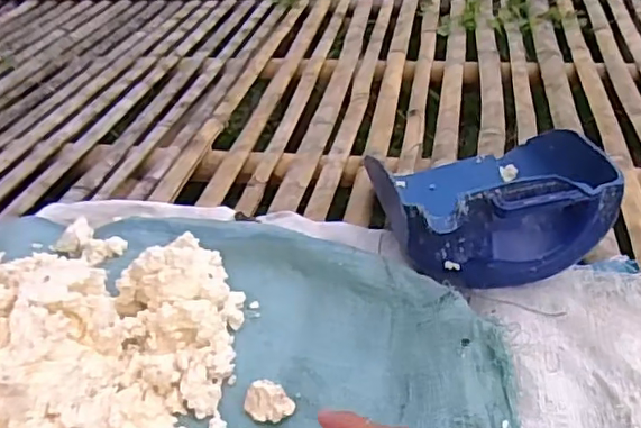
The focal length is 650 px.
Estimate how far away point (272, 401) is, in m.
0.705
